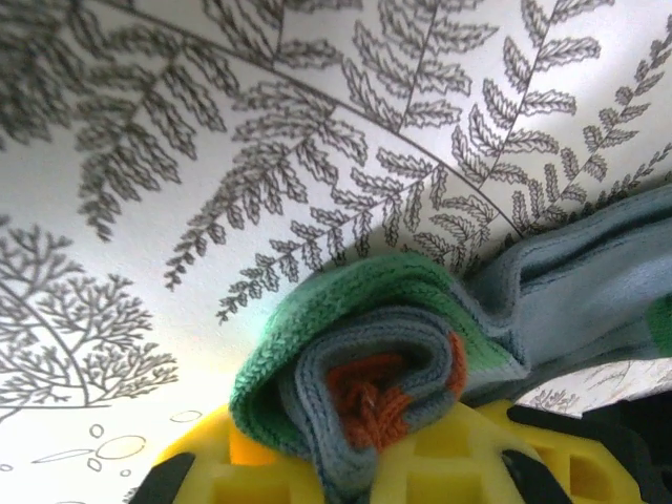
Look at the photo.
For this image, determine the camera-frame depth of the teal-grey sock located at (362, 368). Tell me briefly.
Around 2.8 inches.
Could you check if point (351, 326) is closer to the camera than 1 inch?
No.
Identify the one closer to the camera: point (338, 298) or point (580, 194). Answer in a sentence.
It's point (338, 298).
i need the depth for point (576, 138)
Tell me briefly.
3.1 inches or so.
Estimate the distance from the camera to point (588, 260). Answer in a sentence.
It's about 3.8 inches away.
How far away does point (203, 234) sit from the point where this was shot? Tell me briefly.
Roughly 2.3 inches.
